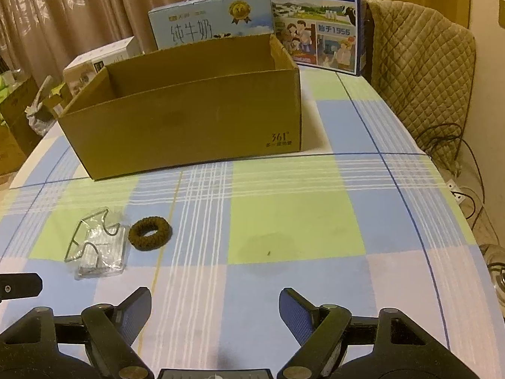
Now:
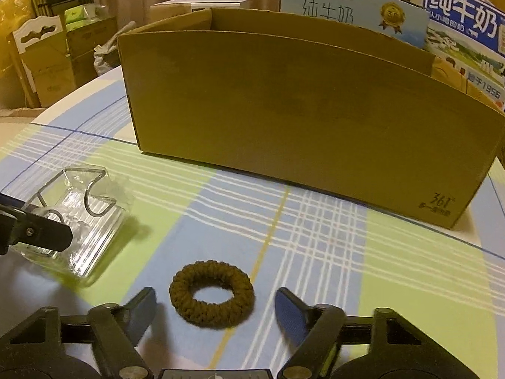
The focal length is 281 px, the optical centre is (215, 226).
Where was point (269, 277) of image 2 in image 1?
[177, 217]
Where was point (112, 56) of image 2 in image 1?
[42, 112]
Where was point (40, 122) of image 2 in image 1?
[16, 186]
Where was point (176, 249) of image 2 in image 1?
[128, 222]
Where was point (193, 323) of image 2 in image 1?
[145, 250]
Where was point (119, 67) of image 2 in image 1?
[55, 123]
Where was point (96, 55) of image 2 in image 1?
[28, 116]
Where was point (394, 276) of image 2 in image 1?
[253, 192]
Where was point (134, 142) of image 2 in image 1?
[87, 176]
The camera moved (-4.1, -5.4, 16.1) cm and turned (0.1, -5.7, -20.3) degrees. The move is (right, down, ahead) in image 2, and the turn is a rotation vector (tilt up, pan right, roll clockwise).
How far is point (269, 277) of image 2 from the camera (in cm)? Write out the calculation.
In image 1: (177, 217)
Lens distortion: small
With the camera's turn undone = (177, 217) rotated by (-0.1, 5.7, 20.3) degrees = (210, 210)
Disparity in y = 210 − 277 = -67 px
Pixels from centre = 210 − 226 = -16 px
Depth = (focal length × move down − pixels from centre × move ahead) / disparity = (281 × (-5.4) − (-16) × 16.1) / (-67) = (-1517.4 − (-257.6)) / (-67) = -1259.8 / (-67) = 18.8 cm
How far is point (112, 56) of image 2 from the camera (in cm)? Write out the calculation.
In image 1: (42, 112)
Lens distortion: too large to triangulate
Estimated depth ≈ 92.3 cm
